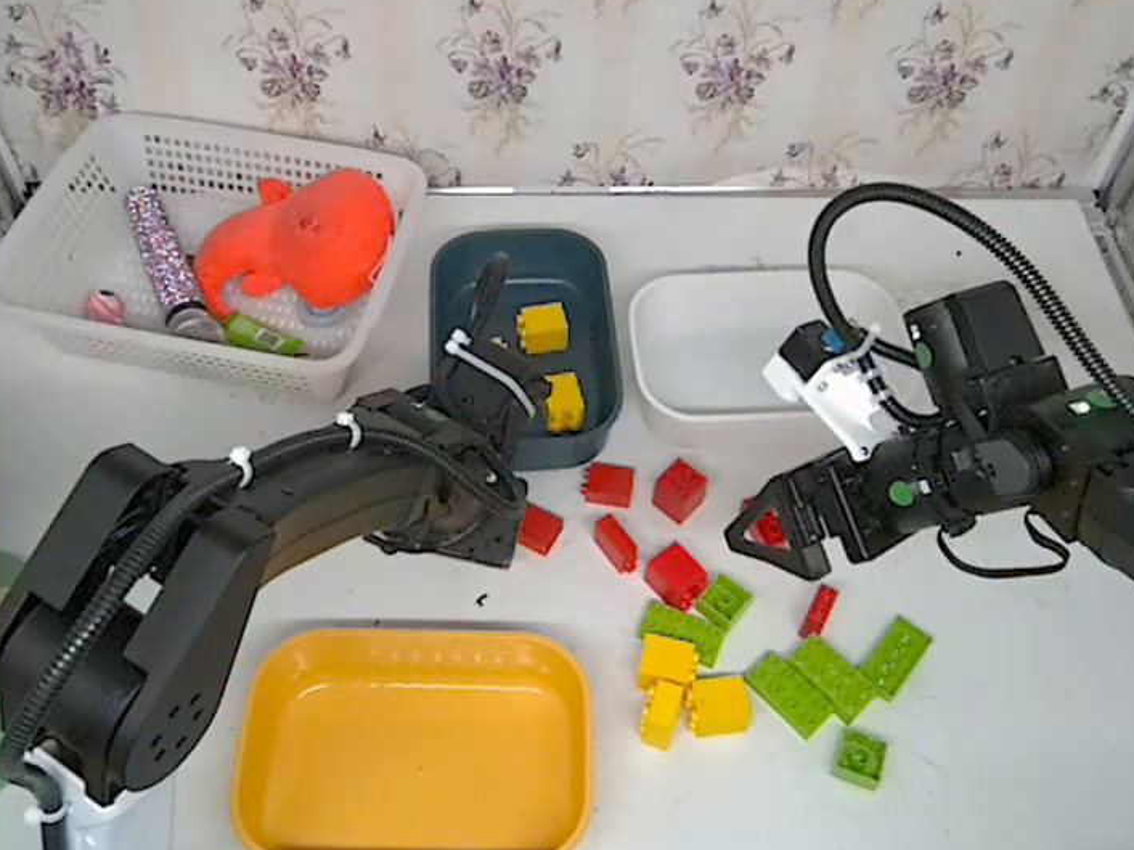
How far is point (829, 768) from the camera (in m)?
0.86
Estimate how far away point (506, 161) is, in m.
1.26
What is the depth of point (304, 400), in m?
1.05
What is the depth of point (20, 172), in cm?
123.7
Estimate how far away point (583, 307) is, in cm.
110.6
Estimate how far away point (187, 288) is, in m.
1.09
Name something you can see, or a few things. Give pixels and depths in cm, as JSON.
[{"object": "red flat lego brick", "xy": [609, 537], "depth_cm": 96.2}, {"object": "yellow lego brick", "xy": [543, 325], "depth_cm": 109.6}, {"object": "red lego brick", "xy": [675, 576], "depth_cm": 93.8}, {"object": "red lego brick", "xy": [678, 490], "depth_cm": 97.7}, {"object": "small green lego brick", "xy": [858, 759], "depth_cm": 85.4}, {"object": "green lego plate", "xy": [895, 651], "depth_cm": 91.4}]
